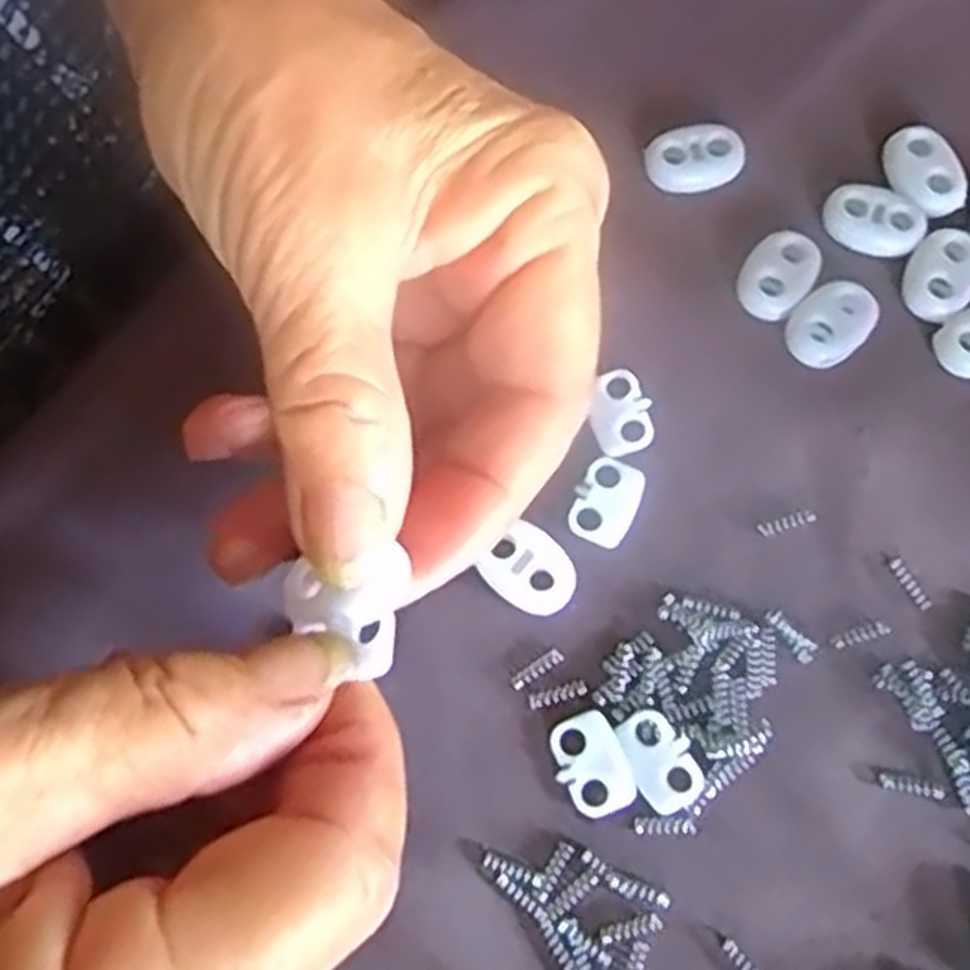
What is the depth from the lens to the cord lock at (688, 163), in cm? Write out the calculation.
Edge pixels: (643, 158), (745, 158)
Actual size across the view ≈ 2.4 cm
Size in pixels = 745 - 643 = 102 px
Focal length ≈ 1000 px
Distance from the camera = focal length × actual size / size in pixels = 1000 × 2.4 / 102 = 23.5 cm
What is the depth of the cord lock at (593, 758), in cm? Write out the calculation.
Edge pixels: (568, 718), (614, 813)
Actual size across the view ≈ 2.0 cm
Size in pixels = √((614 - 568)² + (813 - 718)²) = 106 px
Distance from the camera = focal length × actual size / size in pixels = 1000 × 2.0 / 106 = 18.9 cm
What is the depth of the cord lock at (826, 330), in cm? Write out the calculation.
Edge pixels: (794, 358), (867, 289)
Actual size across the view ≈ 2.2 cm
Size in pixels = √((867 - 794)² + (358 - 289)²) = 100 px
Distance from the camera = focal length × actual size / size in pixels = 1000 × 2.2 / 100 = 22.0 cm
